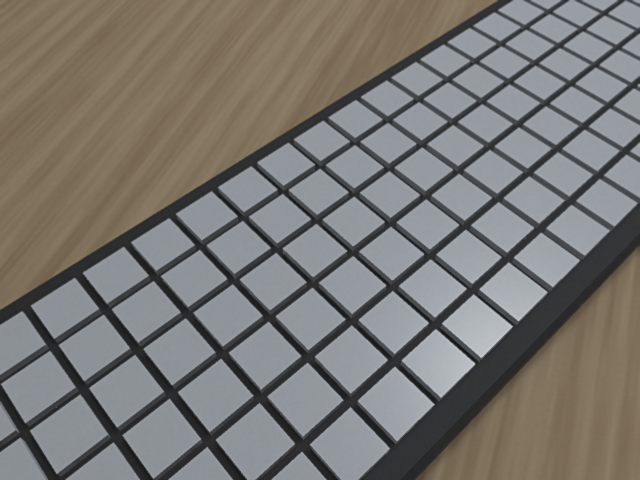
Tell which is farther away: the spot at (x=384, y=194) or the spot at (x=561, y=21).
a) the spot at (x=384, y=194)
b) the spot at (x=561, y=21)
Answer: b) the spot at (x=561, y=21)
Compute the depth of the spot at (x=42, y=327) in camera coordinates.
a) 38.0 centimeters
b) 19.1 centimeters
Answer: b) 19.1 centimeters
Straight-line distance, the spot at (x=265, y=443) to the spot at (x=593, y=147)?
a) 8.1 centimeters
b) 1.8 centimeters
c) 17.1 centimeters
d) 3.8 centimeters
Answer: c) 17.1 centimeters
Let me know the depth of the spot at (x=593, y=147).
a) 33.2 centimeters
b) 23.5 centimeters
Answer: b) 23.5 centimeters
Could you estimate how far the spot at (x=446, y=299) is from the camera?
a) 80.4 centimeters
b) 19.4 centimeters
c) 50.1 centimeters
d) 31.2 centimeters
Answer: b) 19.4 centimeters
I'd like the distance from the camera to the spot at (x=159, y=425).
a) 11.9 centimeters
b) 17.0 centimeters
Answer: b) 17.0 centimeters
distance camera the spot at (x=265, y=443)
a) 16.7 centimeters
b) 70.2 centimeters
c) 34.2 centimeters
Answer: a) 16.7 centimeters
